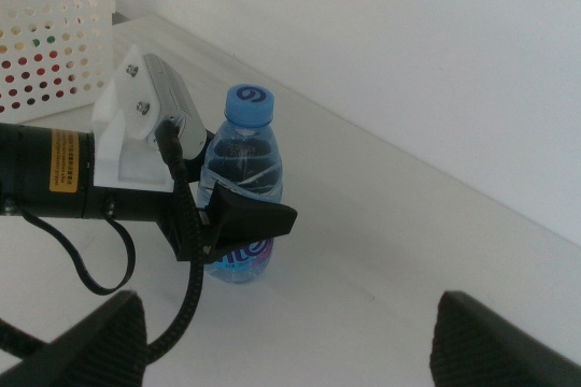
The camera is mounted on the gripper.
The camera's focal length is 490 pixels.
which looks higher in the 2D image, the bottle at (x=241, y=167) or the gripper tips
the bottle at (x=241, y=167)
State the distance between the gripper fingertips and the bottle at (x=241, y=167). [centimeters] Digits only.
21.0
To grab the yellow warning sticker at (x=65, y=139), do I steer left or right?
left
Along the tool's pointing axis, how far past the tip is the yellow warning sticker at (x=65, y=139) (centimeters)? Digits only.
18.1
